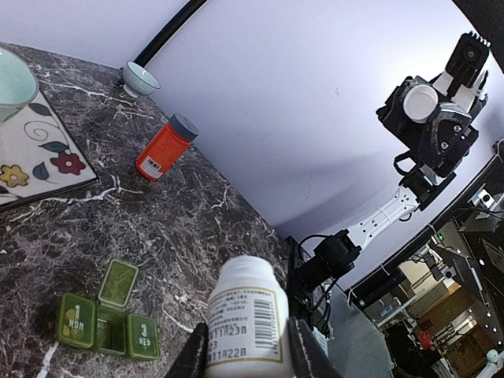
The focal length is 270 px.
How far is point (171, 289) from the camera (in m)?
0.291
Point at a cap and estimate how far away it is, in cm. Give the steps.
Position in the image: (183, 126)
Edges: (172, 116), (195, 137)
Size in pixels = sqrt((195 - 172)^2 + (137 - 116)^2) = 31 px
Real size: about 4.7 cm
Distance = focal length * real size / size in pixels = 270 * 4.7 / 31 = 40.9 cm
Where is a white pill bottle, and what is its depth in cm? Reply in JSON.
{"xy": [247, 301], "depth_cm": 8.9}
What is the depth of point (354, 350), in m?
0.539
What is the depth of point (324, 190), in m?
0.758
